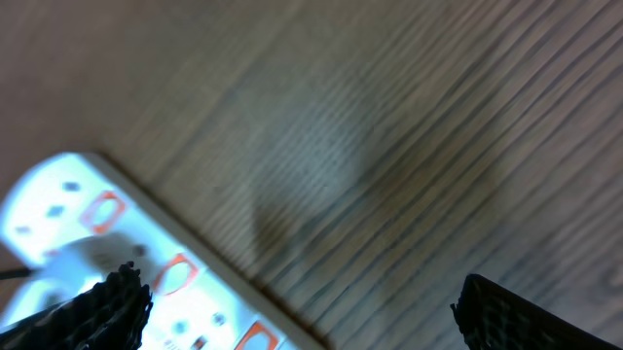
Out of the surface at (170,129) and the surface at (486,54), the one further from the camera is the surface at (170,129).
The camera is separated from the surface at (379,278) by 16.6 cm.
Between the surface at (486,54) and the surface at (330,188), the distance is 10.2 cm.
From the surface at (597,35) to the surface at (170,129) it is 22.3 cm.
The z-distance from the camera to the surface at (597,35) is 14.7 cm.
The surface at (257,94) lies at a distance from the surface at (131,200) of about 9.1 cm.
